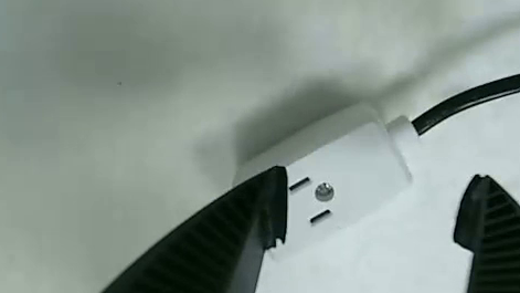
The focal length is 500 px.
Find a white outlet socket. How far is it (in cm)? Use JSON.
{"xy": [341, 170], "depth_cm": 16.3}
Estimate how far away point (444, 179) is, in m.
0.174
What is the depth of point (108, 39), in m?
0.154
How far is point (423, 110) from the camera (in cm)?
16.8
